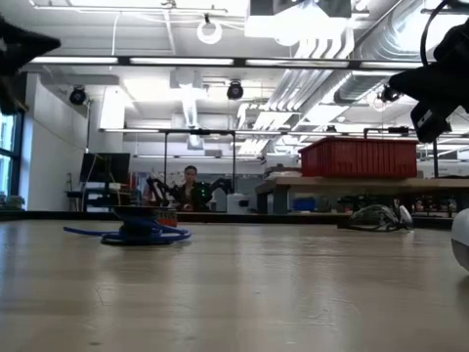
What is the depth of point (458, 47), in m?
0.359
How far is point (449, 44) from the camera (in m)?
0.408
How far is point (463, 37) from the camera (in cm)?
38.9
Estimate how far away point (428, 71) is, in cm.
37.0
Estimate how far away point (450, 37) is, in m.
0.404
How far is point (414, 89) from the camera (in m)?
0.373
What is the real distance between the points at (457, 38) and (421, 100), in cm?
9.8
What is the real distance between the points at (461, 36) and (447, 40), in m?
0.019
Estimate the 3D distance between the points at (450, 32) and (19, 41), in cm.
55.1
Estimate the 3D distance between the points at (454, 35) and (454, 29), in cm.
0.7
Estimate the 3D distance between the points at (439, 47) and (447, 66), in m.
0.078
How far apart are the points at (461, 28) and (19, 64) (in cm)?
56.0
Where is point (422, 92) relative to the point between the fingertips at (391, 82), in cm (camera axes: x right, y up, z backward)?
3.4, -1.3, 0.5
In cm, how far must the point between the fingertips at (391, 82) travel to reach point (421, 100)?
4.2
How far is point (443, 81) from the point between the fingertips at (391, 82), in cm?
5.1
